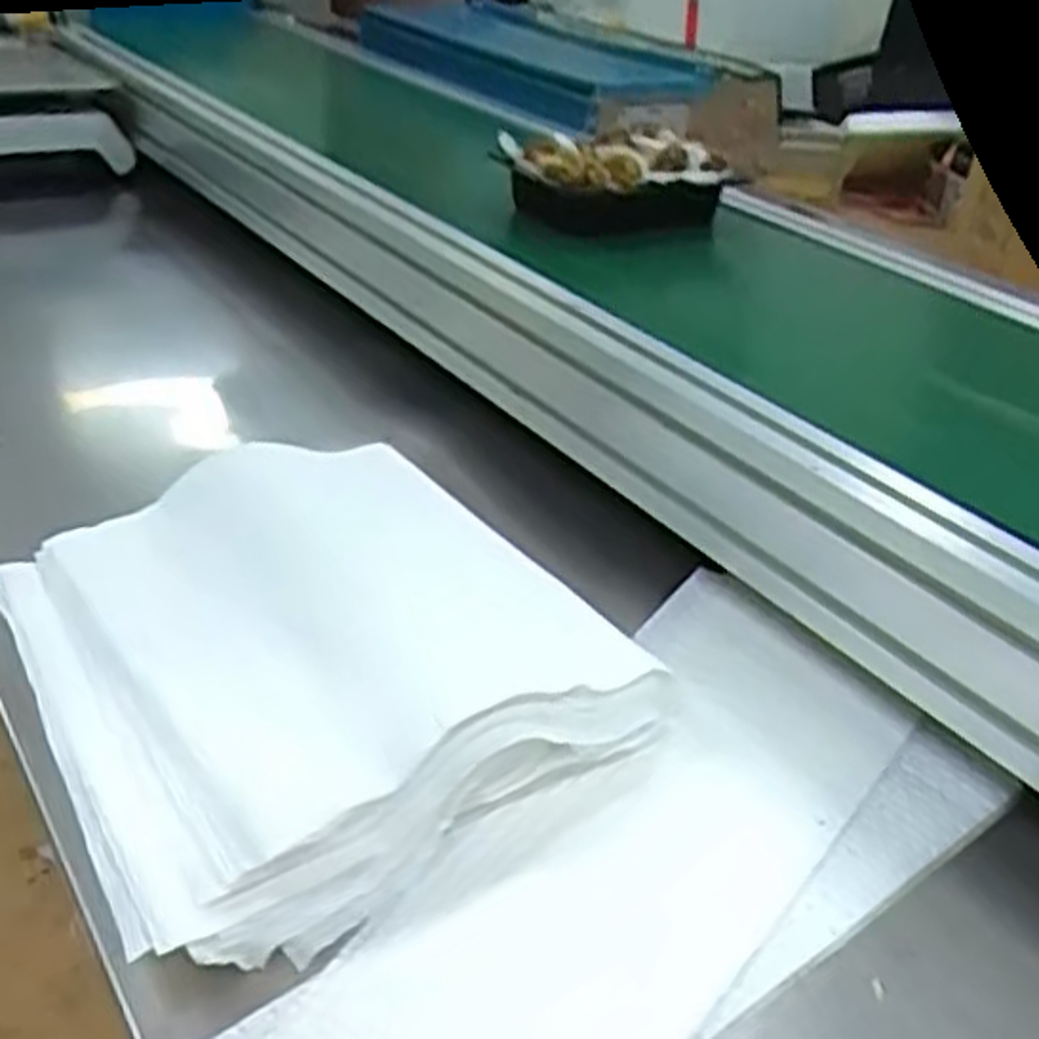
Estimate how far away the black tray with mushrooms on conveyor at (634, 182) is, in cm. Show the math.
Edge pixels: (510, 181), (746, 181)
Real span ≈ 19.5 cm
Span in pixels = 746 − 510 = 236 px
Focal length ≈ 1080 px
Distance = focal length × real span ÷ span in pixels = 1080 × 19.5 ÷ 236 = 89.2 cm
